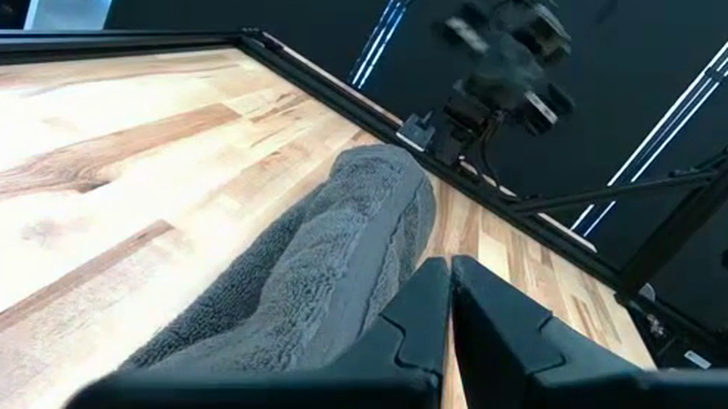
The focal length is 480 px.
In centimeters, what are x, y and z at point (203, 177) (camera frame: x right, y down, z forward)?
(-14.1, -2.4, 43.7)

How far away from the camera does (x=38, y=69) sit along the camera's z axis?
0.45m

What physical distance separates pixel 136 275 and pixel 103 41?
33.7 cm

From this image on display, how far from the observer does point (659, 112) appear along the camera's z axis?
4.557ft

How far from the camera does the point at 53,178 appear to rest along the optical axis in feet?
1.11

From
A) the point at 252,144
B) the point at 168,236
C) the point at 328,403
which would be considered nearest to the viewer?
the point at 328,403

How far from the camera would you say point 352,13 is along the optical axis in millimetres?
1560

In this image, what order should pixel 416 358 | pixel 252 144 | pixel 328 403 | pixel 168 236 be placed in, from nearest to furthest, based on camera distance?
pixel 328 403
pixel 416 358
pixel 168 236
pixel 252 144

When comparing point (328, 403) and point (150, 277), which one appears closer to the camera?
point (328, 403)

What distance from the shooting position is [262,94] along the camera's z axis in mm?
692

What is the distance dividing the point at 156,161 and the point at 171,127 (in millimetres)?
74

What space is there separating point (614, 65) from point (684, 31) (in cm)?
21.6

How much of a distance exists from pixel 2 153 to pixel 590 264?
2.647ft

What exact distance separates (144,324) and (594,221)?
4.251 feet

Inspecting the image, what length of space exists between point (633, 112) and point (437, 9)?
69.6 cm

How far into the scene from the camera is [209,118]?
541 millimetres

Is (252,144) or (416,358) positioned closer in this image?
(416,358)

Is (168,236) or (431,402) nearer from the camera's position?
(431,402)

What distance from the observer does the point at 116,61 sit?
0.55 metres

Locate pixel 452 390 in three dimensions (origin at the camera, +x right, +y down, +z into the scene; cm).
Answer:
(6.6, 13.7, 34.8)

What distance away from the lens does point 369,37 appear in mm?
1565

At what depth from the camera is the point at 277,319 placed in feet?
0.69

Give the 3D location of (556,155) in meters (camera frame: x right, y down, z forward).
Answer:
(0.632, -0.161, 1.503)
